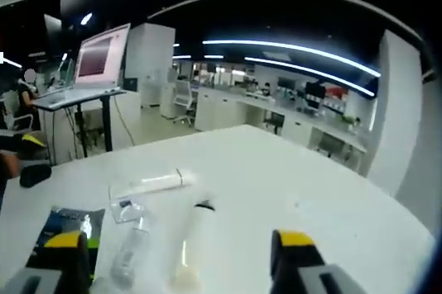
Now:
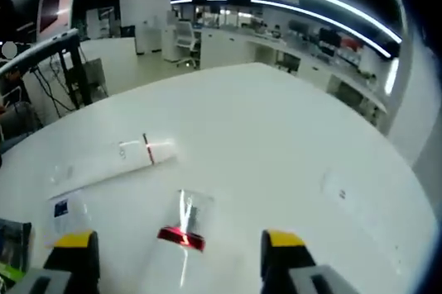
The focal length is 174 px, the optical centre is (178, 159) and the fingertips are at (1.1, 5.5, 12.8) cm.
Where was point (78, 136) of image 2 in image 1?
[126, 165]
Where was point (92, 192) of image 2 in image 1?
[143, 198]
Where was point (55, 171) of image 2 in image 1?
[113, 184]
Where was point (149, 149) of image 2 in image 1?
[181, 176]
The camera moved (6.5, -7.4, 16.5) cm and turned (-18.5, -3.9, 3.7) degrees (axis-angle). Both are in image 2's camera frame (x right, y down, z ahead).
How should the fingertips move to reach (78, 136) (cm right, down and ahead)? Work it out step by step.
Same point in image 1: (126, 165)
Lens distortion: too large to triangulate
Depth by eye ≈ 26.8 cm
Right of the camera ≈ -17.7 cm
Down from the camera ≈ -4.0 cm
Offset = (right, down, depth) - fingertips = (-17.7, -4.0, 26.8) - (1.1, 5.5, 12.8) = (-18.8, -9.5, 14.0) cm
Between the fingers? no
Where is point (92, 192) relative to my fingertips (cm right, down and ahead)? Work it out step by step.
Same point in image 1: (143, 198)
Lens distortion: too large to triangulate
Depth by eye ≈ 18.9 cm
Right of the camera ≈ -10.5 cm
Down from the camera ≈ 4.0 cm
Offset = (right, down, depth) - fingertips = (-10.5, 4.0, 18.9) - (1.1, 5.5, 12.8) = (-11.6, -1.5, 6.1) cm
Between the fingers? no
